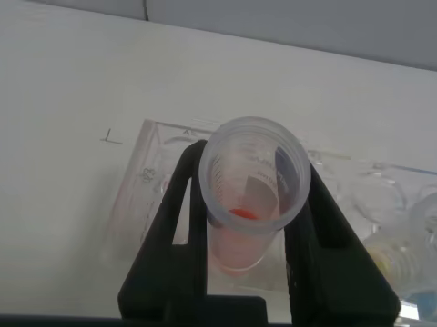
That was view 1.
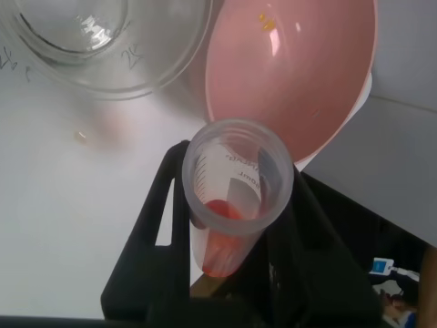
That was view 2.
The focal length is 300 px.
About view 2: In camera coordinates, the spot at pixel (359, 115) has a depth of 44.7 centimetres.
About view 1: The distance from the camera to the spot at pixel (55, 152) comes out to 23.6 centimetres.
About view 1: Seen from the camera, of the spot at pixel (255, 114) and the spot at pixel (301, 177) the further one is the spot at pixel (255, 114).
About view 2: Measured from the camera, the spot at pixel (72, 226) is 23.9 centimetres away.
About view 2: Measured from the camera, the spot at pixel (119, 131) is 22.8 centimetres away.
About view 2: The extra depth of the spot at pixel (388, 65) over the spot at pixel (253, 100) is 6.9 centimetres.
